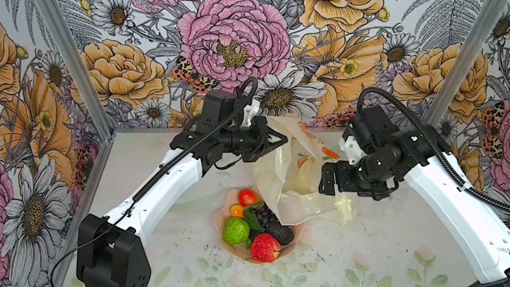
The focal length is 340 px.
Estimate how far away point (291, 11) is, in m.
0.955
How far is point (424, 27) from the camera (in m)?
0.994
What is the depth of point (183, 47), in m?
1.036
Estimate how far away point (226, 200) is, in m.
0.978
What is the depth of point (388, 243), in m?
0.959
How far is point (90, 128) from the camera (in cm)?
118.2
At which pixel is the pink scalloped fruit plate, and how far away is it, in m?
(223, 212), 0.967 m
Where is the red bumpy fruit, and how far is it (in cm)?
(264, 248), 83.5 cm
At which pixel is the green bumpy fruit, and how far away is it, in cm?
(237, 231), 87.9 cm
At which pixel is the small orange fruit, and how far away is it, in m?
(237, 211), 0.947 m
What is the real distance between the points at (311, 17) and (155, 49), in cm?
48.0
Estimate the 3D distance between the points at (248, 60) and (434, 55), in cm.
58.9
